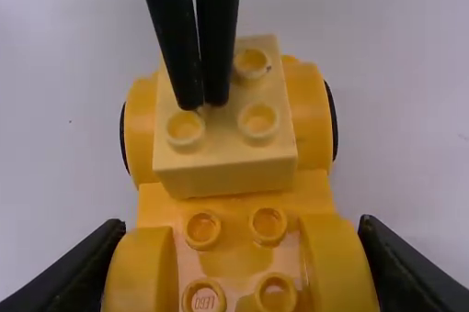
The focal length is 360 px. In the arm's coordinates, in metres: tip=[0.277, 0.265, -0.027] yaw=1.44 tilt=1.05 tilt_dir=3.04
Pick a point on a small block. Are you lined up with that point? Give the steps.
Small block: pixel (225, 176)
Where the gripper would land if it went straight down: (240, 238)
Error right in the picture ~ -0.002 m
Error up in the picture ~ 0.008 m
Picture right, in the arm's axes = (cos(yaw), sin(yaw)) = (cos(1.44), sin(1.44)) = (0.130, 0.991)
Picture up, in the arm's axes = (-sin(yaw), cos(yaw)) = (-0.991, 0.130)
Move = error right * picture right + error up * picture up = -0.002 * (0.130, 0.991) + 0.008 * (-0.991, 0.130) = (-0.008, -0.001) m
Goal = tip + move = (0.277, 0.265) + (-0.008, -0.001) = (0.269, 0.264) m
Length of the move = sqrt((-0.008)**2 + (-0.001)**2) = 0.008 m
Lined up (within 0.02 m)? 0.008 < 0.02, so yes
